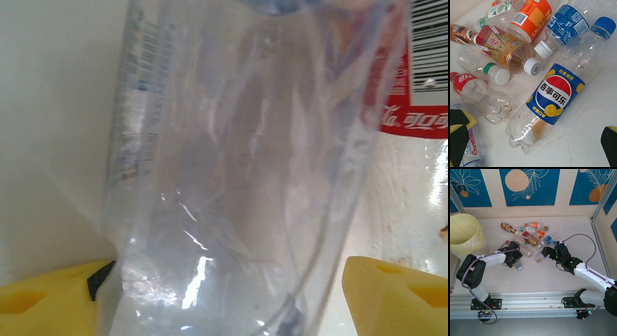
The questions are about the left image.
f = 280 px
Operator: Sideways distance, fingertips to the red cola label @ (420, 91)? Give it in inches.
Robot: Right 3.3 in.
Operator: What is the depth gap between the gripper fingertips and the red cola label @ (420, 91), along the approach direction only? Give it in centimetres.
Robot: 5.2 cm.
